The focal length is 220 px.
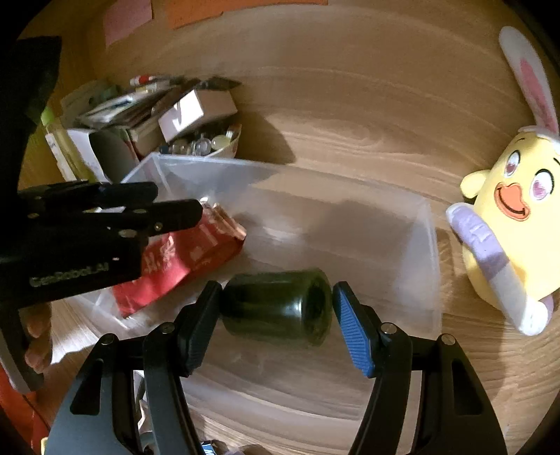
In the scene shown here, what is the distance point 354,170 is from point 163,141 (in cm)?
25.4

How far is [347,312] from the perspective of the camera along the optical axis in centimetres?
8.8

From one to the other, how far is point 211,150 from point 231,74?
0.343 feet

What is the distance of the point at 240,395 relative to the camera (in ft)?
0.405

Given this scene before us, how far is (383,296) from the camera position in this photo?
0.162 m

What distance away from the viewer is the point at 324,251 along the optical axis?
195mm

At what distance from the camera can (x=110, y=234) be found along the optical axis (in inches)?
2.49

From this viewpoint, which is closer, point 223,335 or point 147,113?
point 223,335

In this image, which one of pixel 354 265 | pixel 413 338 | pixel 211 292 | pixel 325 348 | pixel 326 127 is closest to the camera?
pixel 413 338

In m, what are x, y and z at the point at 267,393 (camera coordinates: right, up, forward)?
(-0.006, -0.115, 0.124)

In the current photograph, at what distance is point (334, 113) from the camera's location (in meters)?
0.211

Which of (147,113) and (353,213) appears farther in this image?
(147,113)

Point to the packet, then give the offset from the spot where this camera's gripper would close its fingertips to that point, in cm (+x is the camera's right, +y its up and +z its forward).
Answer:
[182, 259], offset (-7.9, 1.5, 3.9)

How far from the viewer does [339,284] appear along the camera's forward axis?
4.11 inches

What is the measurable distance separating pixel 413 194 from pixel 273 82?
0.634 ft

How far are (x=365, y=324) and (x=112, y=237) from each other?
102mm

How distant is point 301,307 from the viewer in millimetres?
88

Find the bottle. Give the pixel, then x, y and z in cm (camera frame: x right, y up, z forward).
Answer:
(276, 304), at (0.0, -3.2, 9.3)

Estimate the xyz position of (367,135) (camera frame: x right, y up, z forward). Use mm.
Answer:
(104, 111, 214)
